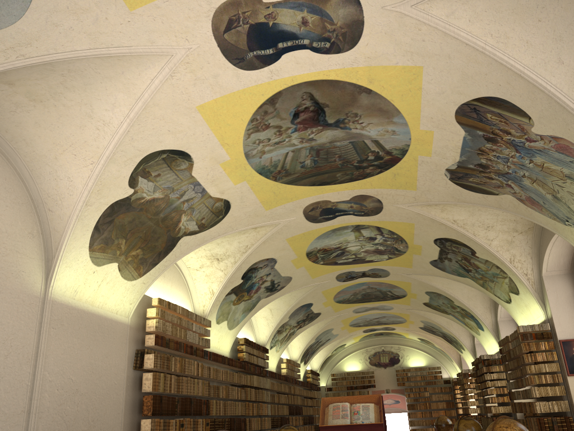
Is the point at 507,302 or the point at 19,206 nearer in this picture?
the point at 19,206

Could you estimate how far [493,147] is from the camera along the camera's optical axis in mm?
10286

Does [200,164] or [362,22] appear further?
[200,164]

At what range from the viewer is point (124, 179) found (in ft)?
33.3

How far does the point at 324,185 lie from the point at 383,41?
569 cm

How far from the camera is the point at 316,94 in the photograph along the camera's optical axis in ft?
32.0

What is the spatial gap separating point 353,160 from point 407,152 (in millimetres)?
1353

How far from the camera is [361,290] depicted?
82.4ft

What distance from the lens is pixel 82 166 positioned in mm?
9515

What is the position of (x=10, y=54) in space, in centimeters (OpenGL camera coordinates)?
(-385, 237, -692)

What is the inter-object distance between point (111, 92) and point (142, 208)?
127 inches

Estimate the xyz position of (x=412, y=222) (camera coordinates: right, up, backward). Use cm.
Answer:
(400, 9, -1580)

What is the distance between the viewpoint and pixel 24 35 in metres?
6.83

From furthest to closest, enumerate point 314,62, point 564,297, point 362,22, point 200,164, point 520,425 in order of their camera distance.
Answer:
point 564,297
point 200,164
point 520,425
point 314,62
point 362,22

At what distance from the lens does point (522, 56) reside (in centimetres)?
781

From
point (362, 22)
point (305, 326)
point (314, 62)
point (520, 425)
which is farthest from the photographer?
point (305, 326)

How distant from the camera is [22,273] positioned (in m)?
9.32

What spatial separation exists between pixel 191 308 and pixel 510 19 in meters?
13.0

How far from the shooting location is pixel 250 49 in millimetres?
8465

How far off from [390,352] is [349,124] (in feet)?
106

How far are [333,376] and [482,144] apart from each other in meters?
31.9

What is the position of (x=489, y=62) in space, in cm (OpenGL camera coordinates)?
(329, 265, -810)

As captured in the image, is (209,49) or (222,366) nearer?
(209,49)
